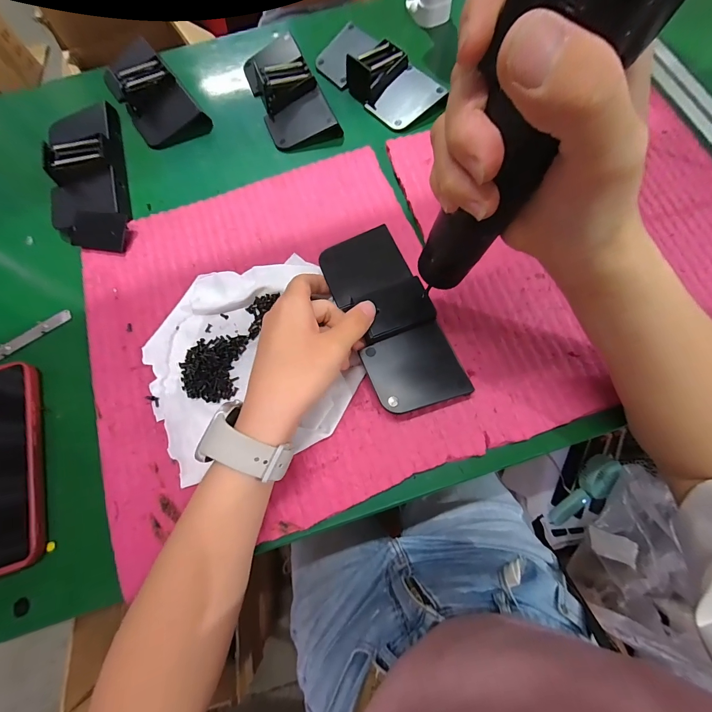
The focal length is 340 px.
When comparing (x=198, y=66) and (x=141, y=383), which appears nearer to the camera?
(x=141, y=383)

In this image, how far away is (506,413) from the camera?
0.270 meters

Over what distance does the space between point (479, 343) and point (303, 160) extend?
0.879 feet

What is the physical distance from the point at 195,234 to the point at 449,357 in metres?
0.272

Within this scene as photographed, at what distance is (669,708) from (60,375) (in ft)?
1.595

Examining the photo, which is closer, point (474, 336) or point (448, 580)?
point (474, 336)

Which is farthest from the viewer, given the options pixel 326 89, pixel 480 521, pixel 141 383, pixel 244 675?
pixel 244 675

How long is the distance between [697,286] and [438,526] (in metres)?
0.387

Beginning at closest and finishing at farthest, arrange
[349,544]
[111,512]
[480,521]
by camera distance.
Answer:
[111,512]
[480,521]
[349,544]

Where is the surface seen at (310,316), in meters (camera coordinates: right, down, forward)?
(-0.031, -0.027, 0.231)

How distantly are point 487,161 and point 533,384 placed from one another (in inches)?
7.91

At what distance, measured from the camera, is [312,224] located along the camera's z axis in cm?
34.2

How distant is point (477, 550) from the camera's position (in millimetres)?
421

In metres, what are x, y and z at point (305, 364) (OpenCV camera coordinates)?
(-0.032, 0.005, 0.215)

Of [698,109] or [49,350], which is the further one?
[698,109]

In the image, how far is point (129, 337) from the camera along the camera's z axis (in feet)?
0.998

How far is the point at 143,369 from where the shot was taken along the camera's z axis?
292 millimetres

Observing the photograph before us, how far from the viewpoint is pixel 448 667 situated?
27.2cm

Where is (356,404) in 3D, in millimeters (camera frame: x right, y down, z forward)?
(0, 39, 277)

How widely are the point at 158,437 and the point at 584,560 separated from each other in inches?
31.85

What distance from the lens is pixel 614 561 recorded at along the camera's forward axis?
623 mm

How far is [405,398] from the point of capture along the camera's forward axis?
0.261 m

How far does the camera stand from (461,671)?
0.860 ft
